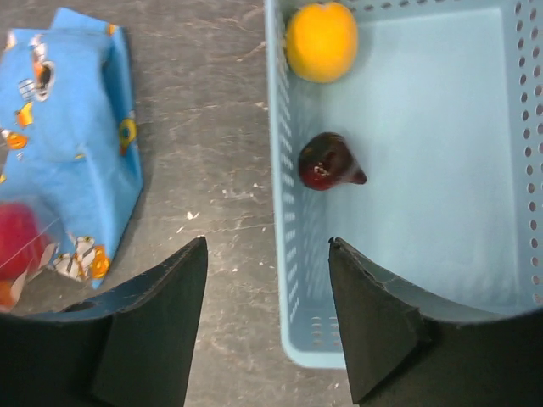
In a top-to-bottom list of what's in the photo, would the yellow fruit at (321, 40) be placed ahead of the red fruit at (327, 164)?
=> Yes
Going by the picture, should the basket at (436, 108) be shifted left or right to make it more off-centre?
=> Right
